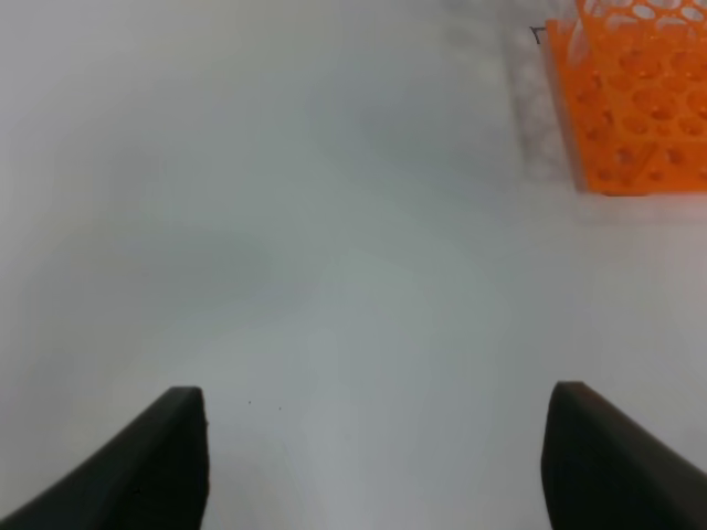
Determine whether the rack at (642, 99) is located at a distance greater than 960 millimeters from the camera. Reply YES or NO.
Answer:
NO
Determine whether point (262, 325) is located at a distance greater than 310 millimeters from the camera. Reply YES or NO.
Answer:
YES
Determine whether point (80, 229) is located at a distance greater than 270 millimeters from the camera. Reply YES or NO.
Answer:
YES
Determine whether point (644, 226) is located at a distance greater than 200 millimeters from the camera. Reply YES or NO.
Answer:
YES
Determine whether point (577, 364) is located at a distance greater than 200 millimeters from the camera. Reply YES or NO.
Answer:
YES
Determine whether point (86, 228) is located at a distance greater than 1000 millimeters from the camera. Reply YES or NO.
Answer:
NO
